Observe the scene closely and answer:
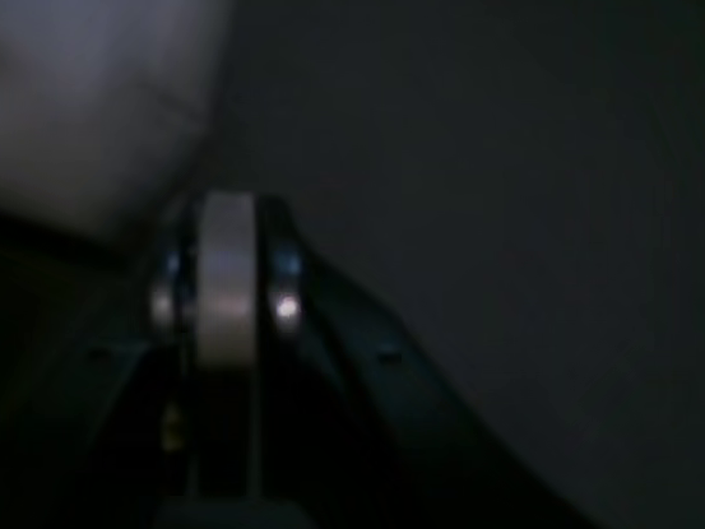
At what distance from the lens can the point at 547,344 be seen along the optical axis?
21.2cm

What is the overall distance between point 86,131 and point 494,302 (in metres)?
0.131

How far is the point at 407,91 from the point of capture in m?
0.209

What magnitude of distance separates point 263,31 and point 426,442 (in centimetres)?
16.6

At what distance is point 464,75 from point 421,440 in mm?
161

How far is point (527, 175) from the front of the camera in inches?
8.32

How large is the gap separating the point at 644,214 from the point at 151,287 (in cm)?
16.6

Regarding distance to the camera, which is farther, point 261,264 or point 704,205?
point 704,205

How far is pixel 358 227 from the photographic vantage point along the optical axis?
20.8 centimetres

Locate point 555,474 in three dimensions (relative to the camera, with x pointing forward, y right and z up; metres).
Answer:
(0.212, 0.058, -0.062)

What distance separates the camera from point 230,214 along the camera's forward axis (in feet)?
0.321

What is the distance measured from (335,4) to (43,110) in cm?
9.2

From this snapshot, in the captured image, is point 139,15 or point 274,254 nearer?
point 274,254

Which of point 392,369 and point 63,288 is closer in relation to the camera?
point 392,369

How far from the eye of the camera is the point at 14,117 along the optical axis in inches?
7.92

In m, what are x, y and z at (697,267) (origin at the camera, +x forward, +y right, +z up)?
(0.215, 0.095, -0.001)

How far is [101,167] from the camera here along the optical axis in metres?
0.203

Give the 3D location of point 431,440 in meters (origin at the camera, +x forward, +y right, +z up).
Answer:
(0.068, 0.007, -0.017)

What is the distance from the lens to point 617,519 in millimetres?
213

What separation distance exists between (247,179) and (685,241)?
0.125 metres

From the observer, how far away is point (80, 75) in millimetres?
203
